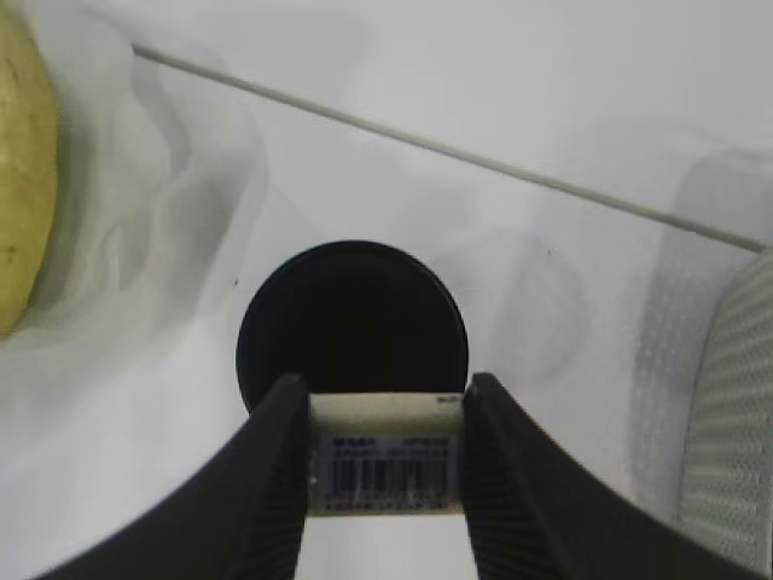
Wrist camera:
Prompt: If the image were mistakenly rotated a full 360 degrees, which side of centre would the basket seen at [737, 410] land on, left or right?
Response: right

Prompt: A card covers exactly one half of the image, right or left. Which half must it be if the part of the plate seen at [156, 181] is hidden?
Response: left

